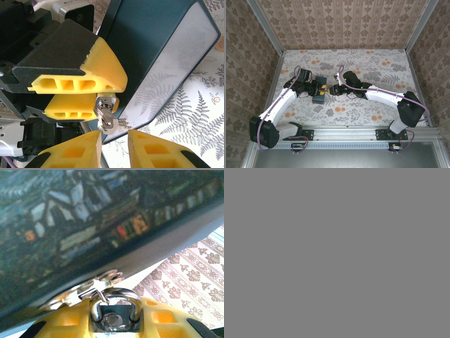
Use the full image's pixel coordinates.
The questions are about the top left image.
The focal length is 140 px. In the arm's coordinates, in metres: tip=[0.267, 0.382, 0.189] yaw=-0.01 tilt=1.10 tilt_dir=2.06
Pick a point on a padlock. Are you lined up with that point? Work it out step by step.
Padlock: at (105, 102)
Where the gripper would land if it went straight down: (192, 142)
Offset right in the picture ≈ -0.003 m
Offset up in the picture ≈ 0.024 m
Picture right, in the arm's axes = (cos(yaw), sin(yaw)) = (cos(-0.01), sin(-0.01)) = (1.000, -0.010)
Picture up, in the arm's axes = (-sin(yaw), cos(yaw)) = (0.010, 1.000)
Move = offset right × picture right + offset up × picture up = -0.003 × (1.000, -0.010) + 0.024 × (0.010, 1.000) = (-0.003, 0.024) m
Target = tip + move = (0.267, 0.382) + (-0.003, 0.024) = (0.264, 0.406) m
Length of the move = √((-0.003)² + 0.024²) = 0.024 m
Lined up (within 0.02 m)? 0.024 ≥ 0.02, so no
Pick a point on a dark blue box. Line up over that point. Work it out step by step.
Dark blue box: at (150, 45)
Where the gripper would land if it went straight down: (192, 142)
Offset right in the picture ≈ 0.032 m, ignoring height (the point only appears left of the landing spot because of the viewpoint)
Offset up in the picture ≈ 0.066 m
Picture right, in the arm's axes = (cos(yaw), sin(yaw)) = (cos(-0.01), sin(-0.01)) = (1.000, -0.010)
Picture up, in the arm's axes = (-sin(yaw), cos(yaw)) = (0.010, 1.000)
Move = offset right × picture right + offset up × picture up = 0.032 × (1.000, -0.010) + 0.066 × (0.010, 1.000) = (0.033, 0.066) m
Target = tip + move = (0.267, 0.382) + (0.033, 0.066) = (0.300, 0.448) m
Length of the move = √(0.033² + 0.066²) = 0.074 m
Lined up before moving (within 0.02 m)? 0.074 ≥ 0.02, so no
